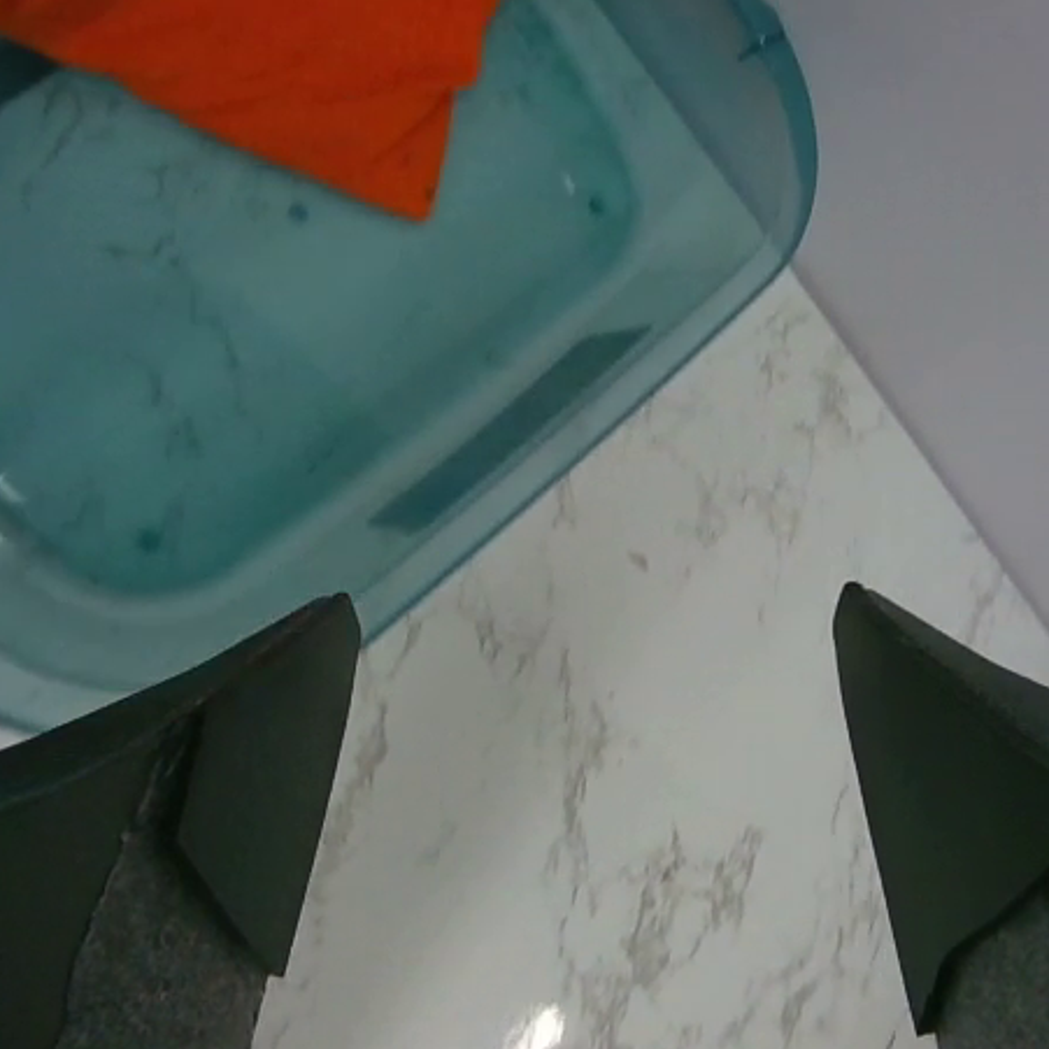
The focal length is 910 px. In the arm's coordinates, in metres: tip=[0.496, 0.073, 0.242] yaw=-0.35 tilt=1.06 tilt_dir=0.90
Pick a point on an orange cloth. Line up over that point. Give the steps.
Orange cloth: pixel (322, 56)
Spot straight below the gripper: (300, 602)
Error right in the image ≈ -0.005 m (measured in the arm's xy plane; from this camera angle, the point appears right of the landing spot)
Error up in the image ≈ 0.198 m
Image right, in the arm's axes = (cos(yaw), sin(yaw)) = (cos(-0.35), sin(-0.35)) = (0.939, -0.343)
Image up, in the arm's axes = (-sin(yaw), cos(yaw)) = (0.343, 0.939)
Move = error right * image right + error up * image up = -0.005 * (0.939, -0.343) + 0.198 * (0.343, 0.939) = (0.063, 0.188) m
New position = tip + move = (0.496, 0.073) + (0.063, 0.188) = (0.559, 0.261) m
Length of the move = sqrt(0.063^2 + 0.188^2) = 0.198 m
Lined up before moving (within 0.02 m)? 0.198 >= 0.02, so no
